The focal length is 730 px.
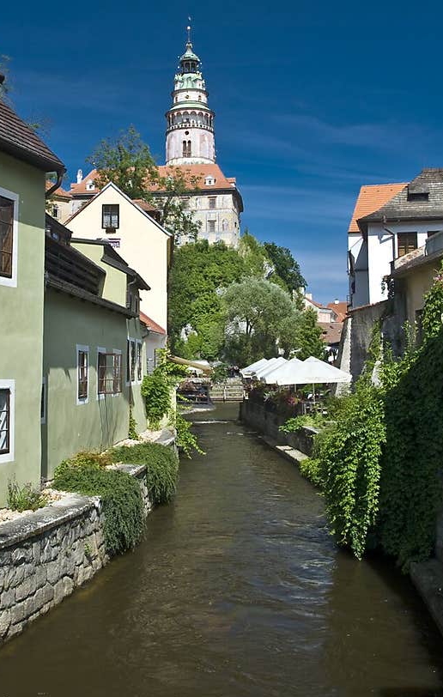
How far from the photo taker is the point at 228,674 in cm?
966

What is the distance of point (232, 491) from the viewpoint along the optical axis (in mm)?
23207

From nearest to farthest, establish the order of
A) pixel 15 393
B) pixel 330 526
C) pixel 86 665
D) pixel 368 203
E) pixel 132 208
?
pixel 86 665, pixel 15 393, pixel 330 526, pixel 132 208, pixel 368 203

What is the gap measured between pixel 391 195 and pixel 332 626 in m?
33.3

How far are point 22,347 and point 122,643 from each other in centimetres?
503

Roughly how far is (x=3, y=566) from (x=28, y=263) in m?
5.27

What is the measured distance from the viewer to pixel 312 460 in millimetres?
22815

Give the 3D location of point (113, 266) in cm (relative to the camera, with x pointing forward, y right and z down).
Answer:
(2225, -331, -253)

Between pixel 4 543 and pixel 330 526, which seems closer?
pixel 4 543

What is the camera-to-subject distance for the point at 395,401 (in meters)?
14.5

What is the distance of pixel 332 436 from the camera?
15.4 meters

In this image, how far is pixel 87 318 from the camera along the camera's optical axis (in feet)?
59.7

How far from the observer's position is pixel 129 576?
13805mm

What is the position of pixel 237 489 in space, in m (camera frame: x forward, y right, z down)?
(23.49, 0.47, 4.41)

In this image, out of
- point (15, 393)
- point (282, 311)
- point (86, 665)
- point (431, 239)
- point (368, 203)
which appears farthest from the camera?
point (282, 311)

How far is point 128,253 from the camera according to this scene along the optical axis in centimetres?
3368

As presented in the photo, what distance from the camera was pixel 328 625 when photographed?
37.9ft

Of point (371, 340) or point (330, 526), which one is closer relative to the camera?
point (330, 526)

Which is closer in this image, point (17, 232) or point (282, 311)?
point (17, 232)

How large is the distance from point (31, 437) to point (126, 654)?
4.24 metres

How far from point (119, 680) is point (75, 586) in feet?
11.4

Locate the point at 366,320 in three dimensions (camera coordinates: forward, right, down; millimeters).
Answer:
(33862, 6498, -1304)

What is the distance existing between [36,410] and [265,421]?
2607 cm
